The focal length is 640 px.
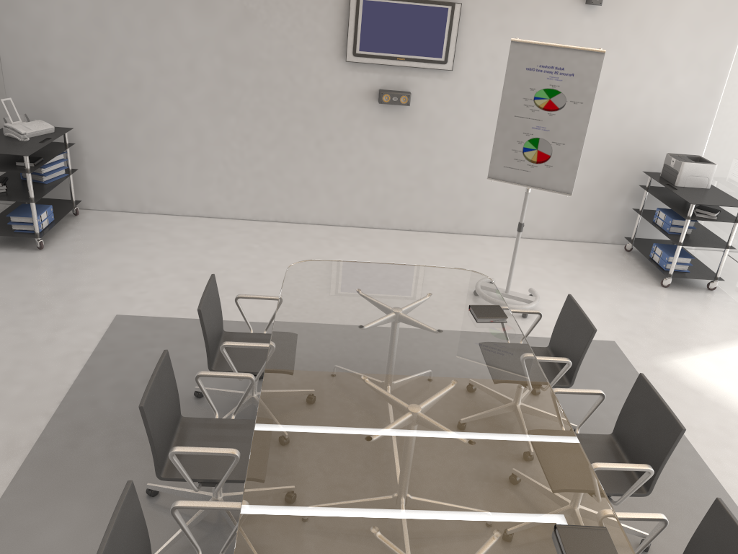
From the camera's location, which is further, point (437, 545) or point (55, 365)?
point (55, 365)

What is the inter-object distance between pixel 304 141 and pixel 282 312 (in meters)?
3.23

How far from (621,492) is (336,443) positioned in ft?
4.39

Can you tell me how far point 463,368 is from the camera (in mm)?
3144

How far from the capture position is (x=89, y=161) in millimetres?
6307

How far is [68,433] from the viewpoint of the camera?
352cm

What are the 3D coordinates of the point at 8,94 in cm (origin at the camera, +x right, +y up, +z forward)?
(-339, 171, 600)

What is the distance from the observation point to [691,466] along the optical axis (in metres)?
3.74

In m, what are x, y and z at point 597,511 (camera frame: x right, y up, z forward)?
(0.84, -0.86, 2.36)

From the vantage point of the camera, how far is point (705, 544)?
2.37m

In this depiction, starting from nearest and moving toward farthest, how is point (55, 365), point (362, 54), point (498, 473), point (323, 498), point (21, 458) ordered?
point (323, 498), point (498, 473), point (21, 458), point (55, 365), point (362, 54)

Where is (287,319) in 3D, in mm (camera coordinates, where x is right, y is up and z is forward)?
(-435, -226, 3426)

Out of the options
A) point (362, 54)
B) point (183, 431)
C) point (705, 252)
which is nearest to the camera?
point (183, 431)

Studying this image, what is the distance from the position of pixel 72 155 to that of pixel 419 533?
5.52 metres

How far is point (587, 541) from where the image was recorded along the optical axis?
218 cm

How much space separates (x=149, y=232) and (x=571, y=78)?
4.00 m

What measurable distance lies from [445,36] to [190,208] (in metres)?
3.03

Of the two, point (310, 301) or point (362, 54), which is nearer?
point (310, 301)

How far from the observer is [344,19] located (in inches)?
230

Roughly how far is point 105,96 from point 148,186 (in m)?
0.93

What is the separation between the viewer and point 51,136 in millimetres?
5712

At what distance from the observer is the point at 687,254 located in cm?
609
